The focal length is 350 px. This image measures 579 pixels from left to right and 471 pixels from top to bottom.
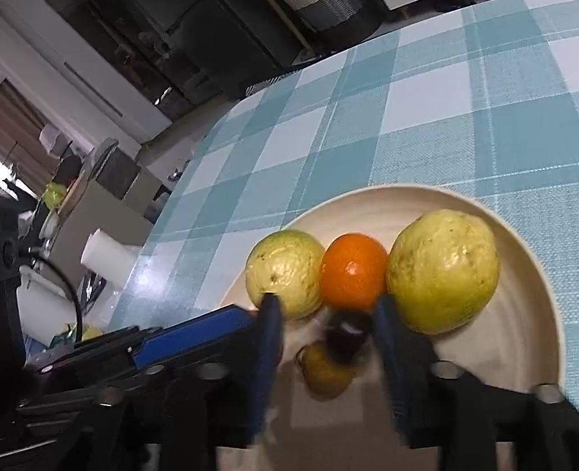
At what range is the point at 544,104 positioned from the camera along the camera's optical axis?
0.164 metres

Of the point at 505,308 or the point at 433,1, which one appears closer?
the point at 505,308

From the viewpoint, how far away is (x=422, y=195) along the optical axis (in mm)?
167

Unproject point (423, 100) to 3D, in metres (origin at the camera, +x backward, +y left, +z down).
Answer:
(-0.243, -0.103, -0.106)

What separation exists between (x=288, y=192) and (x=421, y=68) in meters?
0.163

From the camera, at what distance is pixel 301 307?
0.573 ft

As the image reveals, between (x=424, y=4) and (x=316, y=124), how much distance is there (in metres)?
1.603

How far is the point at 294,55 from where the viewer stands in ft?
6.385

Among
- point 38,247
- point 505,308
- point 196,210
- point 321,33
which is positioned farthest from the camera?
point 321,33

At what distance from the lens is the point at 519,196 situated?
15.1cm

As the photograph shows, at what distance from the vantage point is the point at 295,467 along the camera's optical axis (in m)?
0.151

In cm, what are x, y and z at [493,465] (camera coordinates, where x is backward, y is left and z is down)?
(-4.3, -3.4, 4.1)

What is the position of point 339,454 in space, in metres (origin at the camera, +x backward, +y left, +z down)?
(-0.140, -0.021, 0.104)

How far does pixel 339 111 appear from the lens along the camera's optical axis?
1.034 feet

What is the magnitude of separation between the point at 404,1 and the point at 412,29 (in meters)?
1.461

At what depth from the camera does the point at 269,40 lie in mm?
1851

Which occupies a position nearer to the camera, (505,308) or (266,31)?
(505,308)

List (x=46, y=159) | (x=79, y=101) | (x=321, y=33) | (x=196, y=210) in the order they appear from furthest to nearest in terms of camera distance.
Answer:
(x=46, y=159), (x=79, y=101), (x=321, y=33), (x=196, y=210)

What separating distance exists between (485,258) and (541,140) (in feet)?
0.341

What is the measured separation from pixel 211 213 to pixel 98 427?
0.324 meters

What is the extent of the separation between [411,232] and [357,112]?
0.196 m

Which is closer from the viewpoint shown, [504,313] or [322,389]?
[504,313]

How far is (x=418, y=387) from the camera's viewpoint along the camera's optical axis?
2.78 inches
